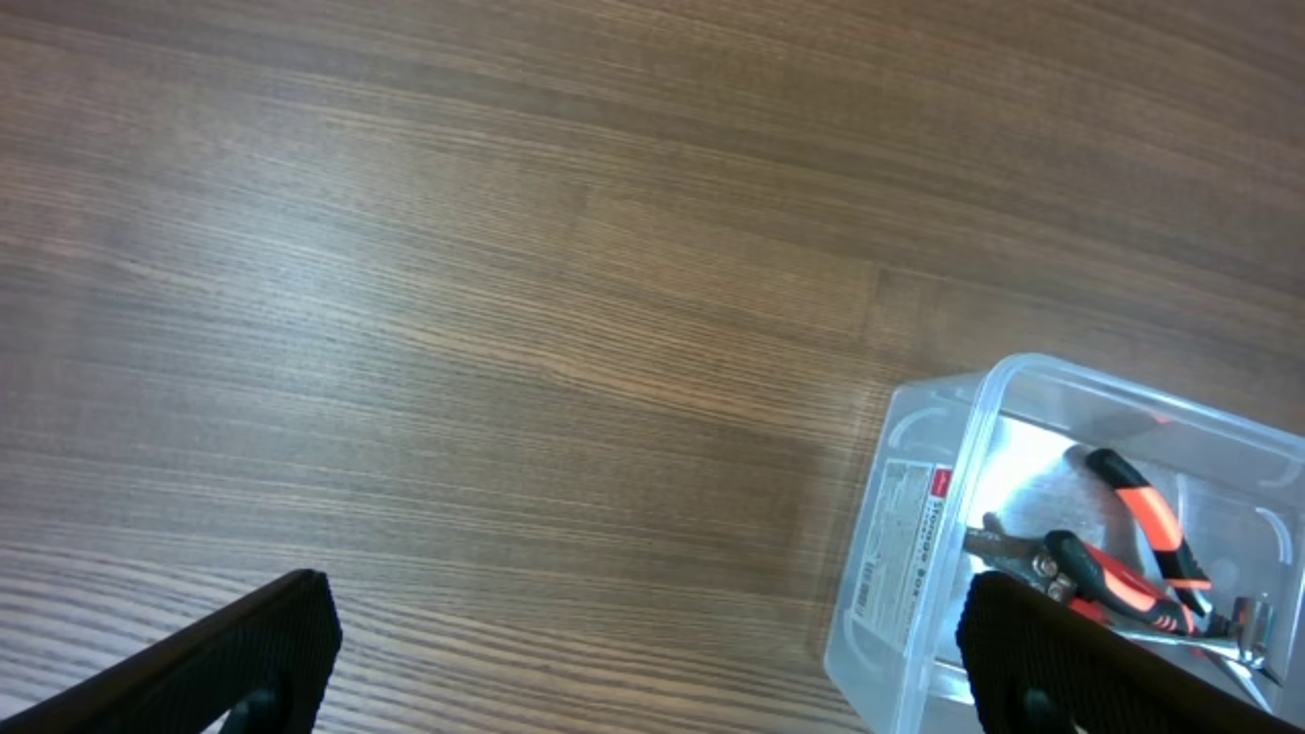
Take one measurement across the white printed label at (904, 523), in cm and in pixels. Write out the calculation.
True size ≈ 7.8 cm
Edges: (877, 635), (920, 463)
Apparent size = √((920 - 877)² + (635 - 463)²) = 177 px
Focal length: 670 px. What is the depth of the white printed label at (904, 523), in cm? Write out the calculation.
Distance = focal length × true size / apparent size = 670 × 7.8 / 177 = 29.5 cm
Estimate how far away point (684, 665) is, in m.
0.34
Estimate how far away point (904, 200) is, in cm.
36.7
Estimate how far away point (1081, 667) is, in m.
0.07
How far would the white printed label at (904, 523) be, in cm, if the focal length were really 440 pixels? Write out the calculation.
Distance = focal length × true size / apparent size = 440 × 7.8 / 177 = 19.4 cm
